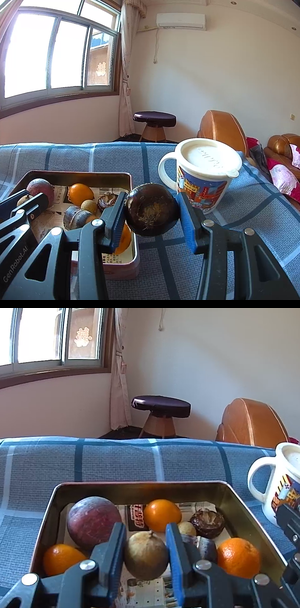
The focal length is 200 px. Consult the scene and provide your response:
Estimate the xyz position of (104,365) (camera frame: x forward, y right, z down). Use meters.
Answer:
(1.982, -0.498, -1.056)

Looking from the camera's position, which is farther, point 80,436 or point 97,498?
point 80,436

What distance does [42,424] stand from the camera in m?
1.35

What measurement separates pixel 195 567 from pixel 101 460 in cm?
19.7

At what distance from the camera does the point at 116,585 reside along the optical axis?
0.07 metres

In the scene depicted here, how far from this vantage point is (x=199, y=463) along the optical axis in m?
0.27

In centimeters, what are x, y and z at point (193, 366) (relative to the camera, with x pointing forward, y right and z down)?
(207.9, 50.9, -109.9)

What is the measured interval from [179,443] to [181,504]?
9.3 centimetres

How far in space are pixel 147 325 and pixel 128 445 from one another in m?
2.39

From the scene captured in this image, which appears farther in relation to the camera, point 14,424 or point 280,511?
point 14,424

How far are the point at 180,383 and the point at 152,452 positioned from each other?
7.140ft

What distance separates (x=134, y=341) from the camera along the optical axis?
2.13 m

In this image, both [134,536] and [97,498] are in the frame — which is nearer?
[134,536]

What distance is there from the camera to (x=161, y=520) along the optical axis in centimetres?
19.1

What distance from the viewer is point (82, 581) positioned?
0.06 metres

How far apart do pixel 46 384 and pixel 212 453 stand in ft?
4.79

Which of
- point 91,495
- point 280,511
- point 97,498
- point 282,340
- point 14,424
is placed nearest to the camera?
point 280,511

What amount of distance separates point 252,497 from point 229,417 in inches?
58.68

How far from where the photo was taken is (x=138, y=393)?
2393 millimetres

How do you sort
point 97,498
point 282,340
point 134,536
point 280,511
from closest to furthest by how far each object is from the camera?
point 134,536 < point 280,511 < point 97,498 < point 282,340

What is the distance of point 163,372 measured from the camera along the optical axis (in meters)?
2.21

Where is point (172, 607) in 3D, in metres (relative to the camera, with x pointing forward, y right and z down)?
(0.123, 0.020, 0.120)

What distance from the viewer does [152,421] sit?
1.95m
